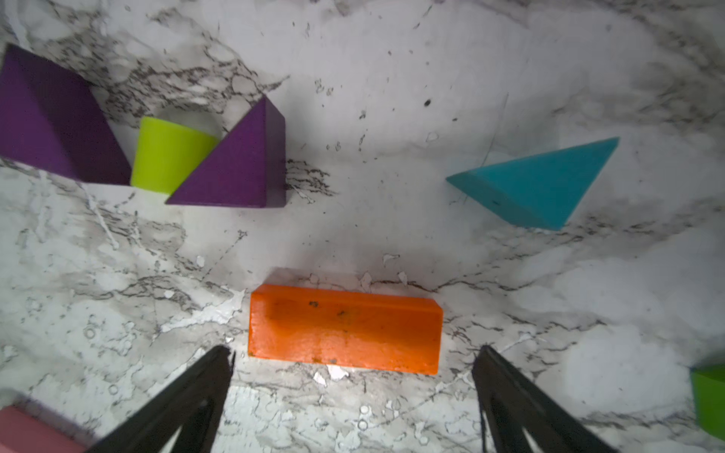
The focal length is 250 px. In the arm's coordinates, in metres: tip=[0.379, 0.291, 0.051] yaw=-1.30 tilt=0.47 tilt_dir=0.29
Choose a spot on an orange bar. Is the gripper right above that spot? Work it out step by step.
Orange bar: at (313, 326)
Where the gripper would land: (357, 340)
Error right in the picture ≈ -0.020 m
Error up in the picture ≈ 0.006 m
Picture right, in the arm's axes = (cos(yaw), sin(yaw)) = (cos(-1.30), sin(-1.30)) = (0.267, -0.964)
Picture up, in the arm's axes = (-sin(yaw), cos(yaw)) = (0.964, 0.267)
Move = error right * picture right + error up * picture up = -0.020 * (0.267, -0.964) + 0.006 * (0.964, 0.267) = (0.000, 0.021) m
Goal = tip + move = (0.379, 0.291) + (0.000, 0.021) = (0.379, 0.312) m
Distance to move = sqrt(0.000^2 + 0.021^2) = 0.021 m
Lined up (within 0.02 m)? 0.021 >= 0.02, so no
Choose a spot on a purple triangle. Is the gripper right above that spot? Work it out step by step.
Purple triangle: at (238, 178)
Where the gripper would land: (357, 340)
Error right in the picture ≈ -0.047 m
Error up in the picture ≈ 0.066 m
Picture right, in the arm's axes = (cos(yaw), sin(yaw)) = (cos(-1.30), sin(-1.30)) = (0.267, -0.964)
Picture up, in the arm's axes = (-sin(yaw), cos(yaw)) = (0.964, 0.267)
Move = error right * picture right + error up * picture up = -0.047 * (0.267, -0.964) + 0.066 * (0.964, 0.267) = (0.051, 0.063) m
Goal = tip + move = (0.379, 0.291) + (0.051, 0.063) = (0.430, 0.354) m
Distance to move = sqrt(0.051^2 + 0.063^2) = 0.081 m
Lined up (within 0.02 m)? 0.081 >= 0.02, so no
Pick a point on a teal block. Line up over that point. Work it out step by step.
Teal block: at (532, 191)
Where the gripper would land: (357, 340)
Error right in the picture ≈ 0.069 m
Error up in the picture ≈ 0.062 m
Picture right, in the arm's axes = (cos(yaw), sin(yaw)) = (cos(-1.30), sin(-1.30)) = (0.267, -0.964)
Picture up, in the arm's axes = (-sin(yaw), cos(yaw)) = (0.964, 0.267)
Move = error right * picture right + error up * picture up = 0.069 * (0.267, -0.964) + 0.062 * (0.964, 0.267) = (0.078, -0.050) m
Goal = tip + move = (0.379, 0.291) + (0.078, -0.050) = (0.457, 0.241) m
Distance to move = sqrt(0.078^2 + (-0.050)^2) = 0.093 m
Already lined up (within 0.02 m)? 0.093 >= 0.02, so no
